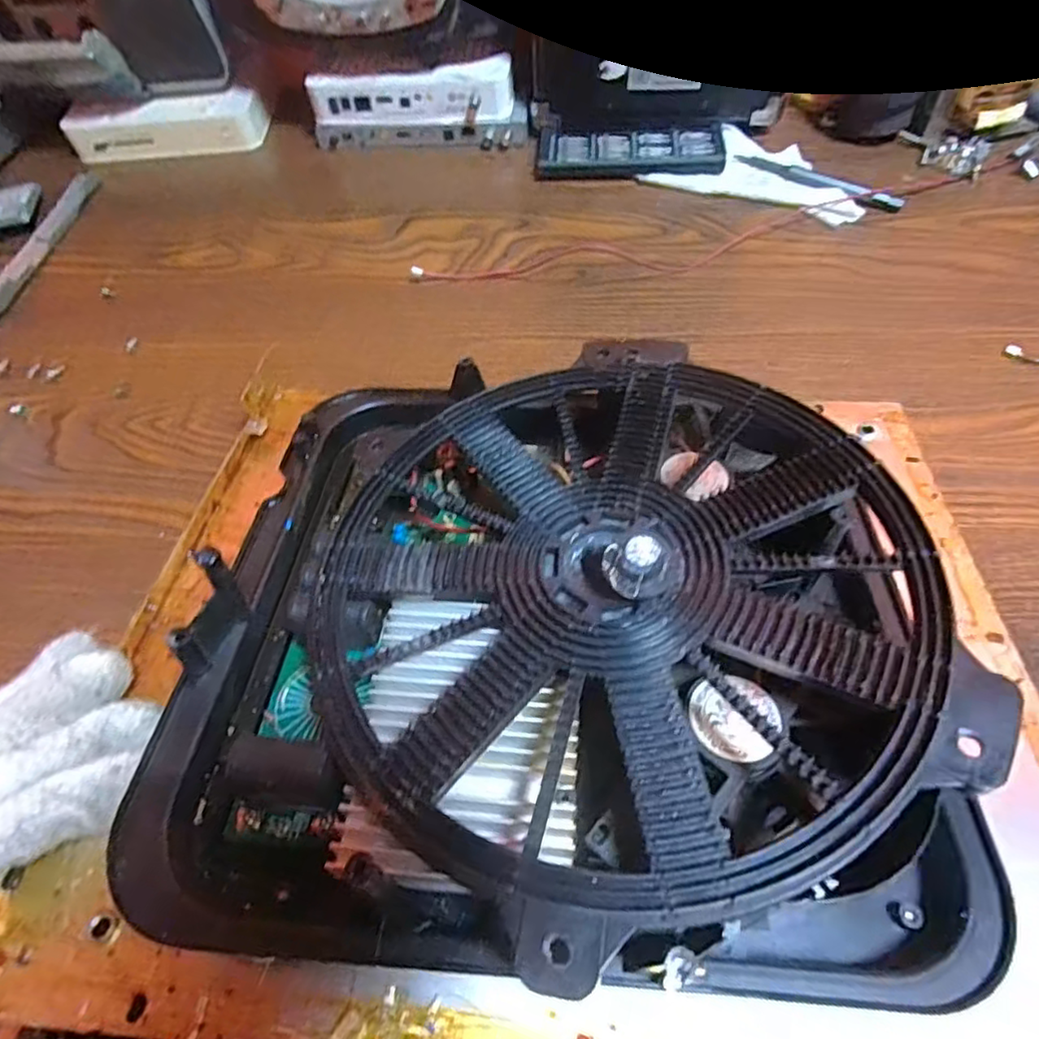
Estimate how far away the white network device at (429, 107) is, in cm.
53.5
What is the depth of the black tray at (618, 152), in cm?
52.4
